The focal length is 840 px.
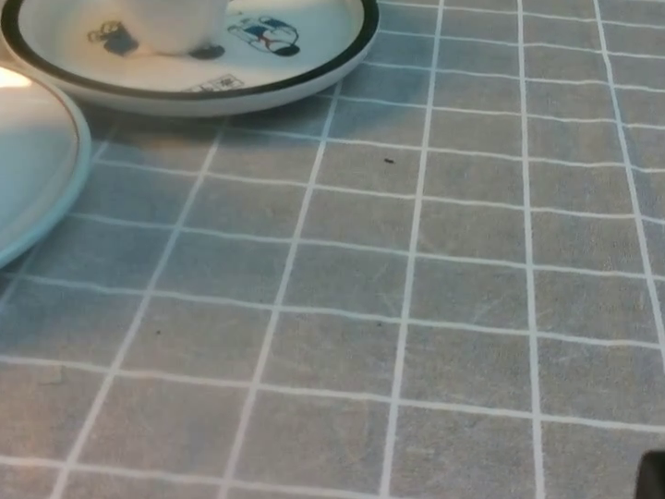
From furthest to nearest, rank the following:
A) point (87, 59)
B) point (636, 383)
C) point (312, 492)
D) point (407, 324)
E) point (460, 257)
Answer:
point (87, 59) > point (460, 257) > point (407, 324) > point (636, 383) > point (312, 492)

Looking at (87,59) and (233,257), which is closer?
(233,257)

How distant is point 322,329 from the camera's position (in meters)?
0.294

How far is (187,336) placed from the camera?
0.957ft

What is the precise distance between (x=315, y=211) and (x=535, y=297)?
0.316ft

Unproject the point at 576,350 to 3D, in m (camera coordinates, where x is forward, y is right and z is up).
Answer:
(0.285, 0.085, -0.035)

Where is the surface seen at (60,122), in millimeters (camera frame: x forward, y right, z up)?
(359, -110, 51)

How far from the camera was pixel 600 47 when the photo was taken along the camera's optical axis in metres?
0.453

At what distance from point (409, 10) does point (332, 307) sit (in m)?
0.242

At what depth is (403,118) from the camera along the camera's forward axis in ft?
1.303

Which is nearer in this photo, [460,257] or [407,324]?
[407,324]

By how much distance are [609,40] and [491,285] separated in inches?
8.57

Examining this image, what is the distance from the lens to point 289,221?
340 millimetres

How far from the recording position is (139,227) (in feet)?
1.104

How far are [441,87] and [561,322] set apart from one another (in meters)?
0.165

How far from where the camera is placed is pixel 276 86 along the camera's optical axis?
15.17 inches

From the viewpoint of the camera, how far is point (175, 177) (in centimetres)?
36.1

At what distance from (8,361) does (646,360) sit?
0.700ft

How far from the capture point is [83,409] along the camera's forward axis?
0.269 meters

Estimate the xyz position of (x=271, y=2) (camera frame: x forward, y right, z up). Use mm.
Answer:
(474, -33, 135)

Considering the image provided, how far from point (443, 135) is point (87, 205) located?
15.7cm

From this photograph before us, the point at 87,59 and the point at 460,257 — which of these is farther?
the point at 87,59

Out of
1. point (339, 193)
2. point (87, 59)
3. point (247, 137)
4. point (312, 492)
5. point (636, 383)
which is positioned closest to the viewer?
point (312, 492)
